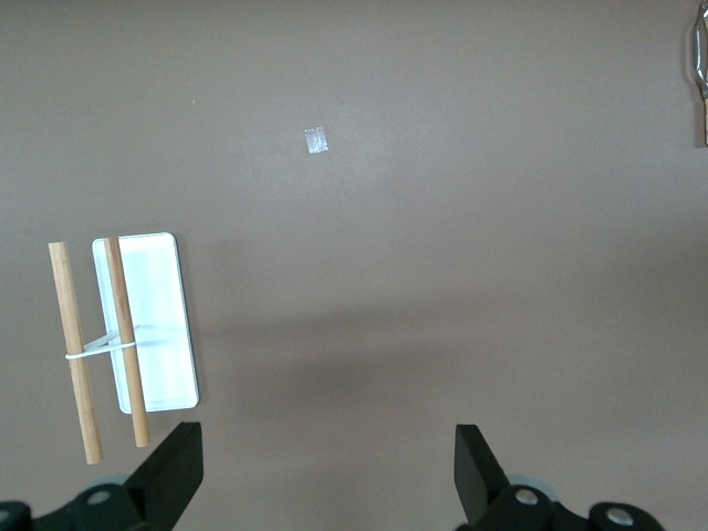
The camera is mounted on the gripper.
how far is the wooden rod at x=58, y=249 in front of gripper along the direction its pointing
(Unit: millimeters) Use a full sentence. The remaining forward travel before the fingers are even with the wooden rod at x=58, y=249 is 271 mm.
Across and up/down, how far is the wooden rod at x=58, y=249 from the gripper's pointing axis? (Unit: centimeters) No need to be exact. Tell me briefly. Move 29 cm to the left and 6 cm up.
